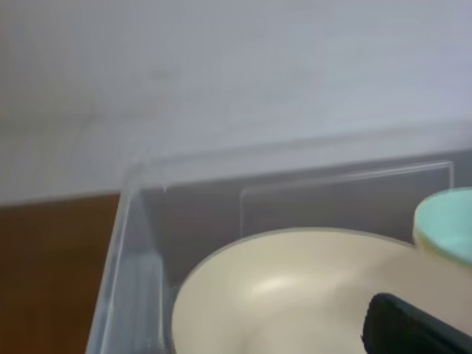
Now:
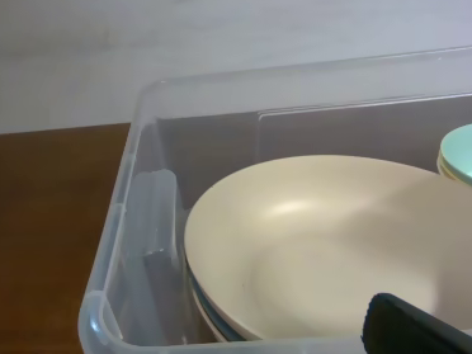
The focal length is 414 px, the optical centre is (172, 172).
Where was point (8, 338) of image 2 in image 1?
out of view
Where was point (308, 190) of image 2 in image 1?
[292, 265]
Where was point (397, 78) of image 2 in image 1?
[368, 153]
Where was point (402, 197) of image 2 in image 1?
[382, 270]
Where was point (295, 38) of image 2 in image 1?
[272, 109]
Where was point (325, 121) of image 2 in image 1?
[304, 195]
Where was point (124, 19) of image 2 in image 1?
[110, 95]
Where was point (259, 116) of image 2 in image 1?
[241, 192]
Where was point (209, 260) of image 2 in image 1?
[198, 344]
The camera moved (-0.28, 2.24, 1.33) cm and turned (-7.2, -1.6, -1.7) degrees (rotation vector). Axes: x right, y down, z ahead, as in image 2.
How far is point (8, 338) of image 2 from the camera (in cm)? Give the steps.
Same point in image 1: out of view, so can't triangulate
Depth: about 30.6 cm
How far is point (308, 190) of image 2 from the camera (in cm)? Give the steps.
Same point in image 1: (292, 265)
Lens distortion: small
With the camera's turn undone = (292, 265) rotated by (7.2, 1.6, 1.7) degrees = (300, 216)
Parallax in y = 216 - 190 = 26 px
Pixels from centre = 216 - 172 = 44 px
Depth = (focal length * move down - pixels from centre * move ahead) / parallax = (414 * 2.24 - 44 * 1.33) / 26 = (927.36 - 58.52) / 26 = 868.84 / 26 = 33.4 cm
